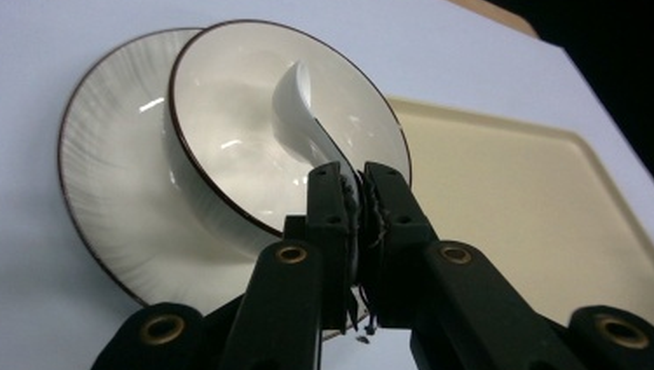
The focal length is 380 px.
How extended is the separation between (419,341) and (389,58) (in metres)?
0.334

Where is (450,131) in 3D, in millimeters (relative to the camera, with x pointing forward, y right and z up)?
(356, 115, 50)

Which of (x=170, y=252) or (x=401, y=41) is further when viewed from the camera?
(x=401, y=41)

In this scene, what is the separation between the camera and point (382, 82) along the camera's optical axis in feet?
1.126

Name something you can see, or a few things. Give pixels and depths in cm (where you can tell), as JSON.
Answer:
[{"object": "white spoon", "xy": [297, 110], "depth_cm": 14.8}, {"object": "bowl", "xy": [225, 138]}]

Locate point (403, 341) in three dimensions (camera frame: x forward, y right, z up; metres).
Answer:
(0.221, 0.044, -0.091)

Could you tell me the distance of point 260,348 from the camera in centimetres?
5.1

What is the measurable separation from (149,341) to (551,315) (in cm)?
33.1

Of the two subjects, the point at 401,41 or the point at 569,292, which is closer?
the point at 569,292

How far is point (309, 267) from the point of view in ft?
0.225

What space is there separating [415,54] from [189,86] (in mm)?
311

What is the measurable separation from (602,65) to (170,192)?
4.181ft

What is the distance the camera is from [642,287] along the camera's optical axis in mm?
405

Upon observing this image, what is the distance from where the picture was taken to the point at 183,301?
153 mm

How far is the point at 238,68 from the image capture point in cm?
16.9

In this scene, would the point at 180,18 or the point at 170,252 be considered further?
the point at 180,18

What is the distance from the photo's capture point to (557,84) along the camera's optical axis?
597 mm

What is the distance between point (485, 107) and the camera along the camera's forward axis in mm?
425
